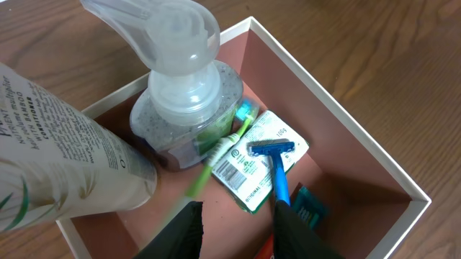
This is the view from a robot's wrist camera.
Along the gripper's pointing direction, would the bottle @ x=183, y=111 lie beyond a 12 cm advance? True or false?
False
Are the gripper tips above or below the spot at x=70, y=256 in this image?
Above
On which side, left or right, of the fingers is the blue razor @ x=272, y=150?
right
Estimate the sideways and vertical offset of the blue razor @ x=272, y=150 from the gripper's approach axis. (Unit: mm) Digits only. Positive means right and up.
(37, -39)
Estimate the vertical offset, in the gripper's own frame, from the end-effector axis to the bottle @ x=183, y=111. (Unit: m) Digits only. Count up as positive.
0.024
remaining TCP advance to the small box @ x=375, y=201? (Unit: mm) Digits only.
81
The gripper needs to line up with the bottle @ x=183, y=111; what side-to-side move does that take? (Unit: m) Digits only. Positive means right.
-0.027
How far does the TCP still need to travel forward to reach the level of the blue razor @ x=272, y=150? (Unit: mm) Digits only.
113
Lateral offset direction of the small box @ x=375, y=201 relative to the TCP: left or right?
right
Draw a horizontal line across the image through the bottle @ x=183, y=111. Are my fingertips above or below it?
Below
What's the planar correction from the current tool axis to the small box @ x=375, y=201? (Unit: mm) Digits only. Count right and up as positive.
(123, -69)
